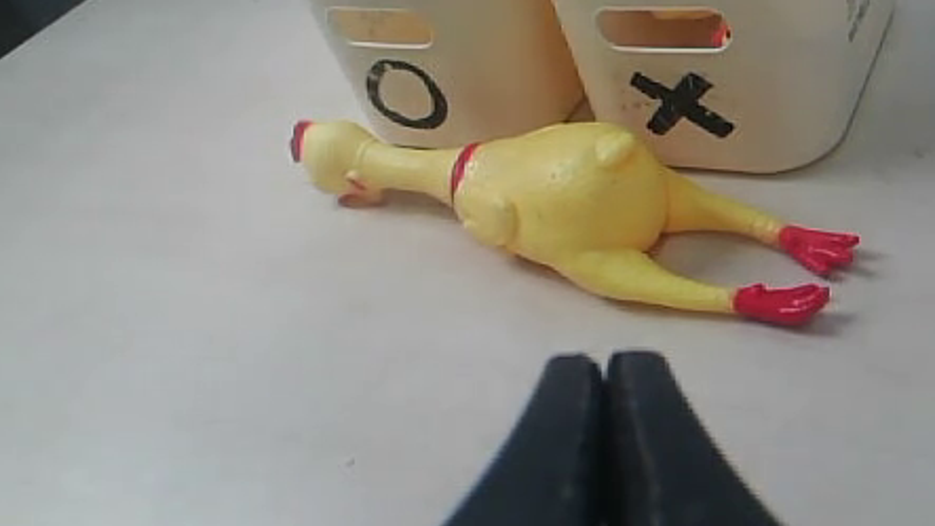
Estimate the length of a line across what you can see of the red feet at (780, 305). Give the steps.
True size ≈ 4.4 cm
Edges: (735, 307), (826, 304)
Apparent size = √((826 - 735)² + (307 - 304)²) = 91 px
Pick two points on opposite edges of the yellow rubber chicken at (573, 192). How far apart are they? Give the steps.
True size ≈ 8.2 cm
Edges: (548, 265), (598, 124)
Apparent size = √((598 - 548)² + (265 - 124)²) = 150 px
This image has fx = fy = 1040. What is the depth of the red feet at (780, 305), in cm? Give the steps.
Distance = focal length × true size / apparent size = 1040 × 4.4 / 91 = 50.3 cm
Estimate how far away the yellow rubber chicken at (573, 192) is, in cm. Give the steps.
Distance = focal length × true size / apparent size = 1040 × 8.2 / 150 = 56.9 cm
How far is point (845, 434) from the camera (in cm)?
45.2
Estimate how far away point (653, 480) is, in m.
0.087
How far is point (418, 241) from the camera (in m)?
0.637
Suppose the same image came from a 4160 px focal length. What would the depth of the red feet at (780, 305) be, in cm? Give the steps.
Distance = focal length × true size / apparent size = 4160 × 4.4 / 91 = 201.1 cm
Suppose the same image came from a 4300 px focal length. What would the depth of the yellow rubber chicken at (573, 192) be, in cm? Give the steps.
Distance = focal length × true size / apparent size = 4300 × 8.2 / 150 = 235.1 cm
